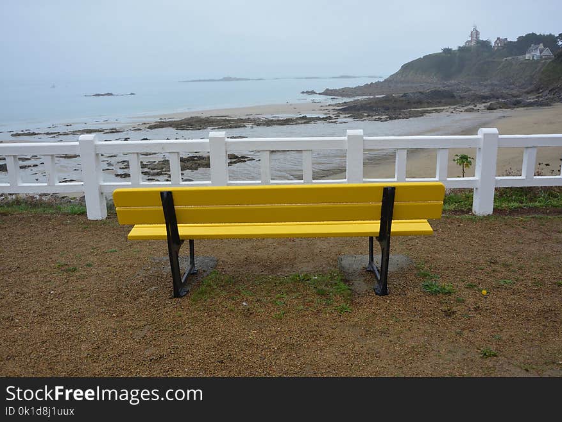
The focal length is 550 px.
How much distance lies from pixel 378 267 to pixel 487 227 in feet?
7.87

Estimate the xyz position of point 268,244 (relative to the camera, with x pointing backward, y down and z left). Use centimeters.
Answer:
(-658, 40, 15)

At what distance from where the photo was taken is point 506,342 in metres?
4.00

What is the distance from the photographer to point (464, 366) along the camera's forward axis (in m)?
3.70

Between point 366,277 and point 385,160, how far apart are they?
40.1 feet

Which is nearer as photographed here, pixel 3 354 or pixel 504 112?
pixel 3 354

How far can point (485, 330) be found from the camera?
420cm

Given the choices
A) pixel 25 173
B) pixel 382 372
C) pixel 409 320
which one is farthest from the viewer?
pixel 25 173

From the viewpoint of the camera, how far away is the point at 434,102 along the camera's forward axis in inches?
1873

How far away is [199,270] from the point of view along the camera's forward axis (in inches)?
224

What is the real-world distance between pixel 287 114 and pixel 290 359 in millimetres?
39046

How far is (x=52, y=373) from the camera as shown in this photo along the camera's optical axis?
3754 mm

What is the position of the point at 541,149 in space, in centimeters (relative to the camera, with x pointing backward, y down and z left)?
(-1577, -178, -751)

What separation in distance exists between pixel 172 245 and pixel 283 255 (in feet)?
5.43

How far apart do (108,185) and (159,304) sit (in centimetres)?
351

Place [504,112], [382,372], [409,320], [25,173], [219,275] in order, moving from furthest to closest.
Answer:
[504,112]
[25,173]
[219,275]
[409,320]
[382,372]

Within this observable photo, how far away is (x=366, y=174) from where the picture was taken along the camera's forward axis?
14.8m

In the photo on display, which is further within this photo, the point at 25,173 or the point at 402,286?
the point at 25,173

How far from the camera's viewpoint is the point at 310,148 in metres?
7.43

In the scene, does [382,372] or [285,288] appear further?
[285,288]

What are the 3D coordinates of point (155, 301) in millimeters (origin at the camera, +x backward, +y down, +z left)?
(-4922, 815, 1130)

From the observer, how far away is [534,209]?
7.97 meters
